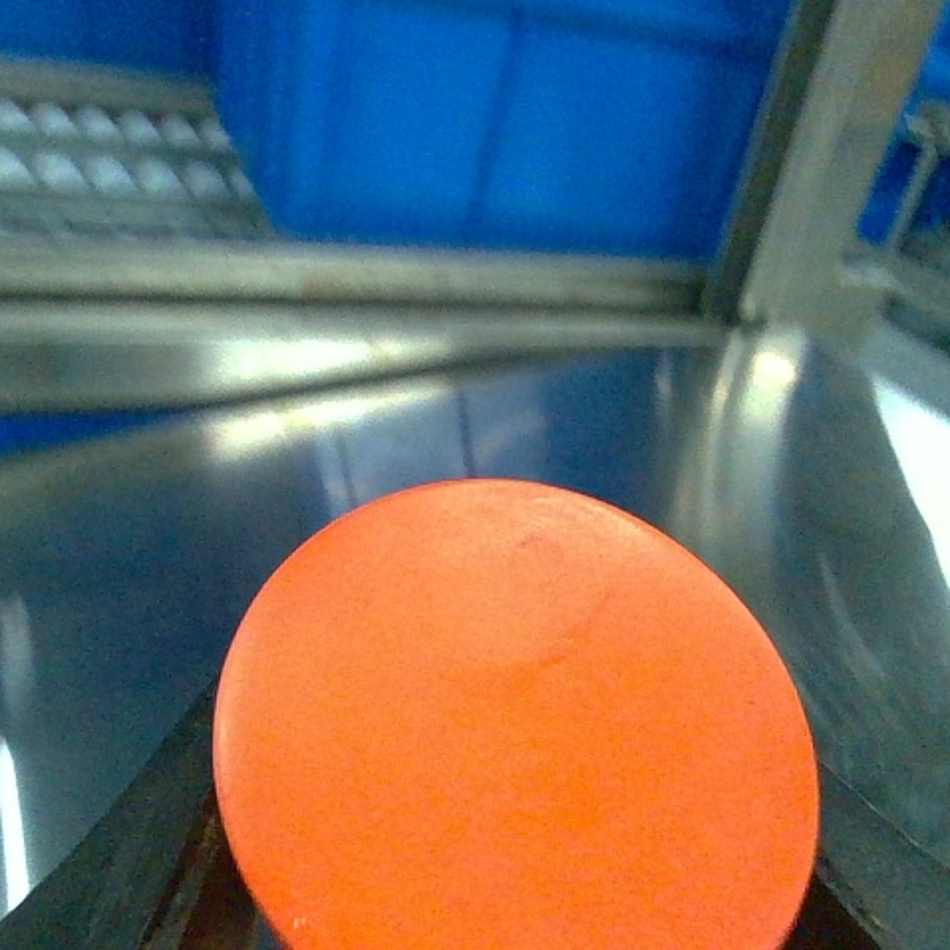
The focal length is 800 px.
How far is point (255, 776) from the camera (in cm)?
6.3
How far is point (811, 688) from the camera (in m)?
0.325
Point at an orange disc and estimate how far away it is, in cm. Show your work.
Pixel: (507, 726)
Opposite edges: (215, 715), (803, 715)
Span in the image = 803 - 215 = 588 px
True span ≈ 5.0 cm
Distance = focal length × true span / span in the image = 800 × 5.0 / 588 = 6.8 cm
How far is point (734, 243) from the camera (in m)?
0.510
